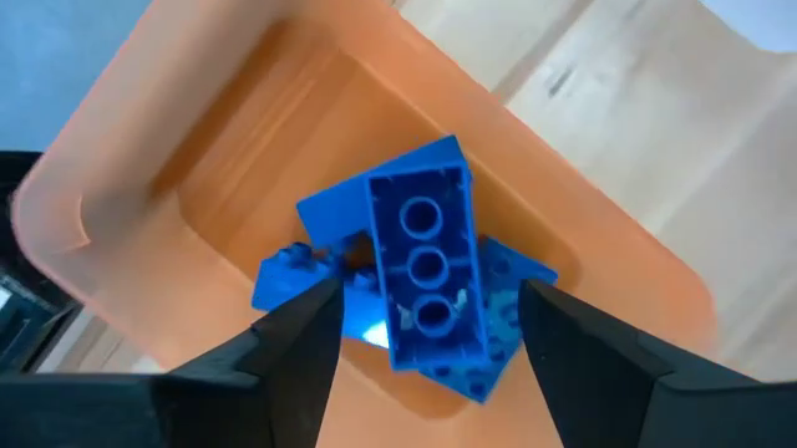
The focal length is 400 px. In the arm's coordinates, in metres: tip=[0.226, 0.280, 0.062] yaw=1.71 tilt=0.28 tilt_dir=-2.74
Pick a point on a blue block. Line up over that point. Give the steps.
Blue block: pixel (424, 266)
Going straight down, the gripper lands at: (438, 283)
Offset right in the image ≈ -0.004 m
Offset up in the image ≈ 0.006 m
Image right, in the arm's axes = (cos(yaw), sin(yaw)) = (cos(1.71), sin(1.71)) = (-0.139, 0.990)
Image up, in the arm's axes = (-sin(yaw), cos(yaw)) = (-0.990, -0.139)
Move = offset right × image right + offset up × image up = -0.004 × (-0.139, 0.990) + 0.006 × (-0.990, -0.139) = (-0.005, -0.005) m
Target = tip + move = (0.226, 0.280) + (-0.005, -0.005) = (0.221, 0.275) m
Distance to move = √((-0.005)² + (-0.005)²) = 0.007 m
Lined up to begin with (within 0.02 m)? 0.007 < 0.02, so yes
